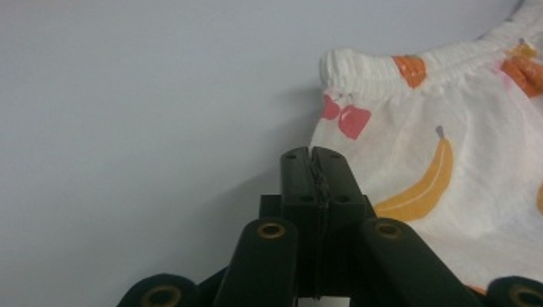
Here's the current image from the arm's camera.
In this picture, how far from the camera is pixel [247, 267] in millimetres? No need to be exact. 62 mm
How far from pixel [91, 89] is pixel [211, 139] in millimetres? No need to be exact. 61 mm
I need to know which of pixel [500, 141] and pixel [237, 89] is farther from the camera. pixel [237, 89]
Estimate depth: pixel [354, 58]. I need it in millimetres. No need to be exact. 145 mm
Depth reading at pixel [211, 139] in millimetres? No need to be exact. 140 mm
